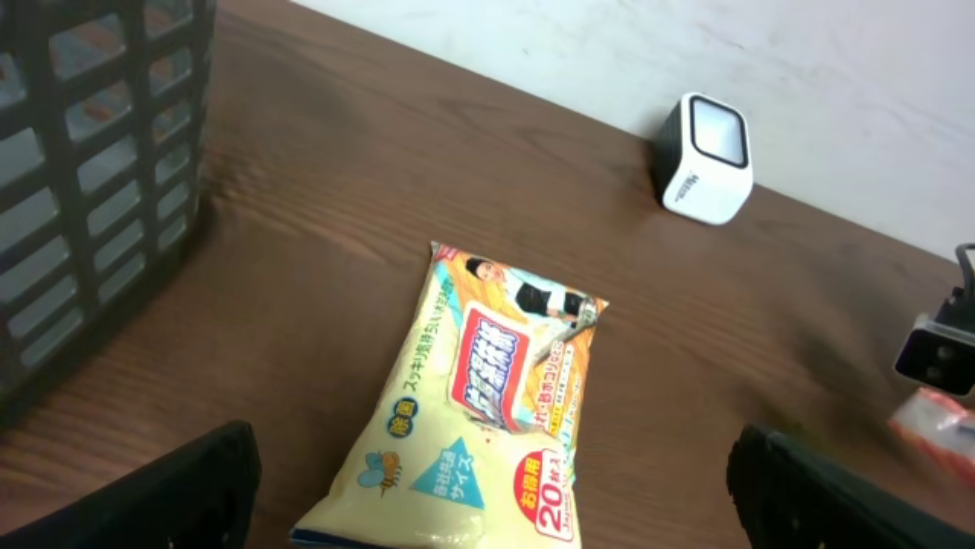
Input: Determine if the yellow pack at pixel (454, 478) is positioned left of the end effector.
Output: Yes.
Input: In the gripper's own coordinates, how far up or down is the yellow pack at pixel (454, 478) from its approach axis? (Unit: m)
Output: Down: 0.100m.
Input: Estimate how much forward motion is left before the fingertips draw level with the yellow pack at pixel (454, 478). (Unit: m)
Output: Around 0.082m.
